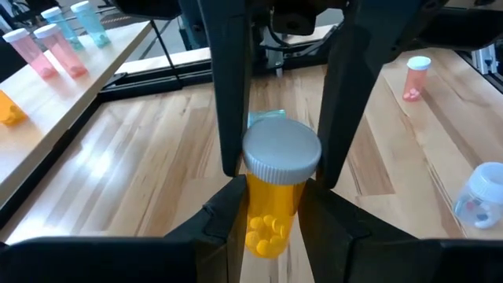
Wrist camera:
What's the white cap @ [281, 145]'s width? Reply in plain English.
roughly 26 mm
what is distance of the pink bottle @ [49, 34] to the camera
Reply in plain English.
Approximately 306 mm.
camera to the white cap @ [281, 145] distance pls
Reply in plain English.
87 mm.
The white cap @ [281, 145] from the pink bottle @ [49, 34], distance? Reply in plain English.
It's about 364 mm.
